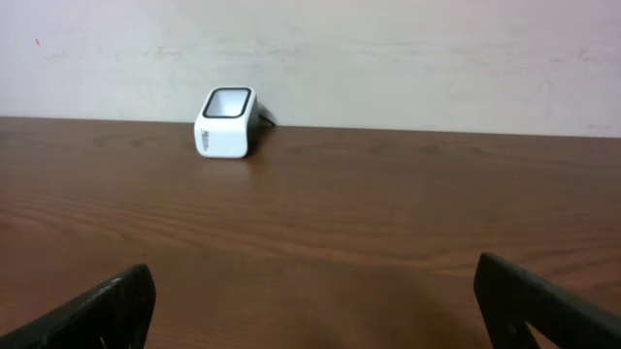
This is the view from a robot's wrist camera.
**camera to the spot at (293, 236) distance pls
In centimetres, please. Digits only.**
35.4

**I need the depth offset of the spot at (40, 38) relative to the spot at (577, 280), please. In centimetres, please. Digits only.**
34.2

**How far apart, point to point, are the spot at (487, 84) and the spot at (40, 38) in centimetres? Digits only.**
84.9

**What's the additional depth of the spot at (171, 97) compared with the spot at (473, 168) in centimetres? Digits only.**
18.0

